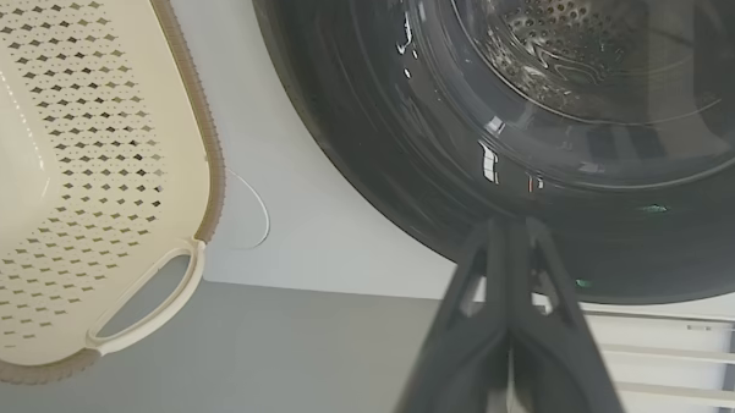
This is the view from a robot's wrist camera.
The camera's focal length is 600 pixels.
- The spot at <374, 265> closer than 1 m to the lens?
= yep
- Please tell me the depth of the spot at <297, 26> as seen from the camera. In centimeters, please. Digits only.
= 38.7
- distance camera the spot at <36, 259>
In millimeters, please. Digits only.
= 503
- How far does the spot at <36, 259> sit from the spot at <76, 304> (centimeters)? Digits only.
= 6.7
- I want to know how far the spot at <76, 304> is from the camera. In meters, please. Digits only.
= 0.462
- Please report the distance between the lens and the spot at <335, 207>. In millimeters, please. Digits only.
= 538
